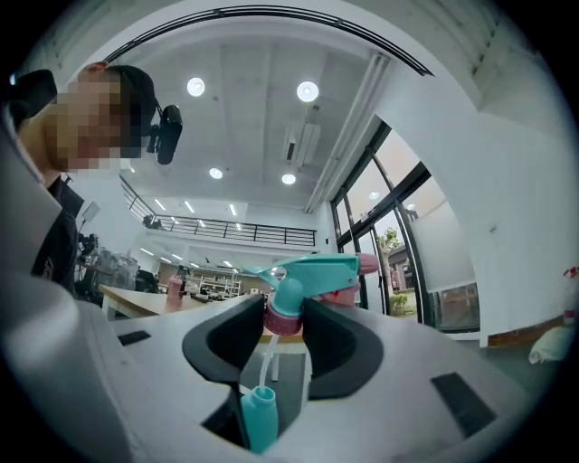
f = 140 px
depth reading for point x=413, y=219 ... 187 cm
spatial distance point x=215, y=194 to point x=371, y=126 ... 604 cm
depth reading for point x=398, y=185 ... 209 cm
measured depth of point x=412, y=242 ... 184 cm
